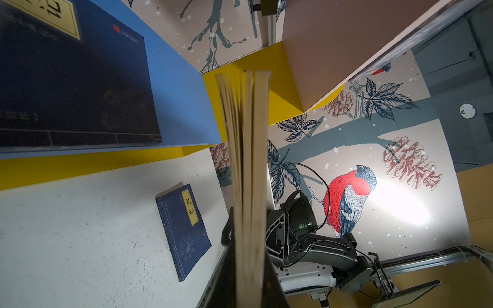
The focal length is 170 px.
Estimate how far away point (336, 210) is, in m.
0.769
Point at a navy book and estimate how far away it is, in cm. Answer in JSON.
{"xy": [189, 242], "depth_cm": 44.8}
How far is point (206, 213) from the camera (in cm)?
60.4
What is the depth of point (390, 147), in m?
0.714
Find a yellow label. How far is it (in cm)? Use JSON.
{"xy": [187, 199], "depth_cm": 49.1}
